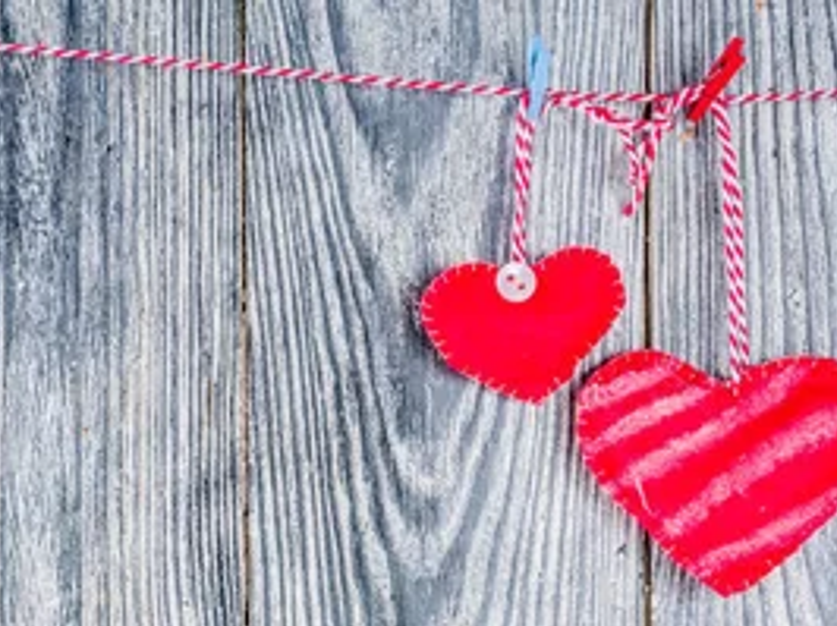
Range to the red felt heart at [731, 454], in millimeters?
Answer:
696 mm
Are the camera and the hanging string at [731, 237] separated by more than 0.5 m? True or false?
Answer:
True
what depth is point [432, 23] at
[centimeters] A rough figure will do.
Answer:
70 cm
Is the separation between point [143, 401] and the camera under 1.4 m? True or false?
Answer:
True
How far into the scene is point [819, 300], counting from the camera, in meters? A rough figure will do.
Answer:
0.71 m
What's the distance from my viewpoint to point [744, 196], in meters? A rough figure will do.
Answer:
0.70 m
